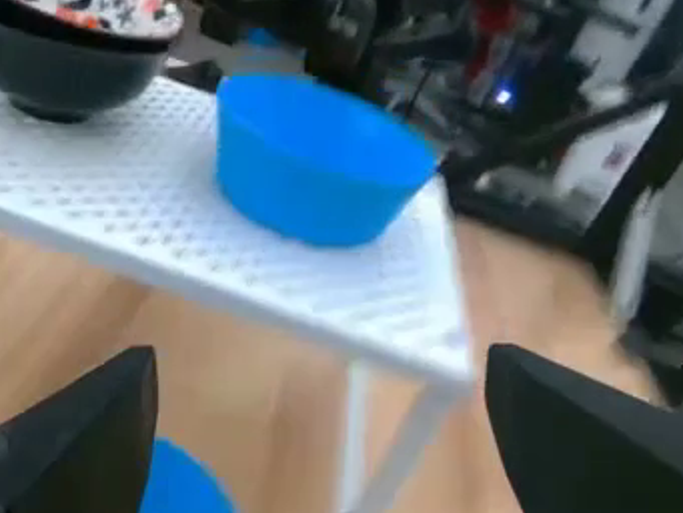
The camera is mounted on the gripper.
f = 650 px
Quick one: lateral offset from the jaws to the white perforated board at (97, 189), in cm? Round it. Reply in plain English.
The lateral move that lines the hand up with the white perforated board at (97, 189) is 9 centimeters left.
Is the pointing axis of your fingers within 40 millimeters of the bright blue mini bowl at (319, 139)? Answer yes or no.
Yes
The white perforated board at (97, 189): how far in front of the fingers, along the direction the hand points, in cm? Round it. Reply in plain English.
Depth-wise, along the approach, the white perforated board at (97, 189) lies in front of the fingers by 19 centimeters.
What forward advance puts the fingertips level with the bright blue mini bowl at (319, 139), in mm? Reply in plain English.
The approach-axis offset between the TCP and the bright blue mini bowl at (319, 139) is 290 millimeters.
